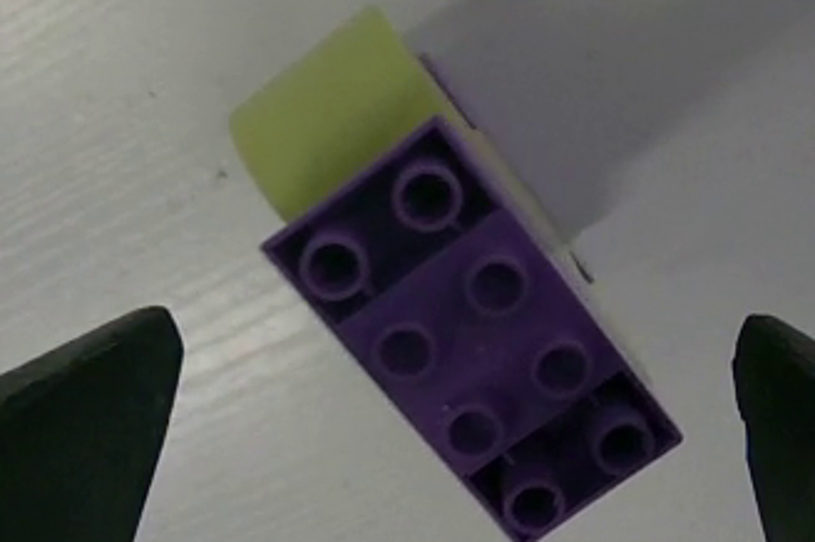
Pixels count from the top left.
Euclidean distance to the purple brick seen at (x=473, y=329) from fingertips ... 10 mm
